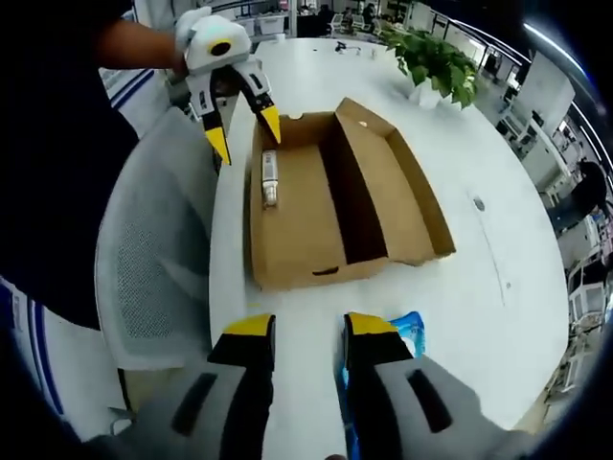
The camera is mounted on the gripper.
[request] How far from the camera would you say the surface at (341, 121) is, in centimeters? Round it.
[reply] 34
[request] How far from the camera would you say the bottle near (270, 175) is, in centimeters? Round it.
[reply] 34
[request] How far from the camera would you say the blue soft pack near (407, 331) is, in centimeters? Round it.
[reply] 22
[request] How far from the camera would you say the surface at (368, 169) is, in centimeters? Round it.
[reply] 29
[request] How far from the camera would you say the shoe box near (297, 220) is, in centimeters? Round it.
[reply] 34
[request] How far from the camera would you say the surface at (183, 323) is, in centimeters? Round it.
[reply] 23
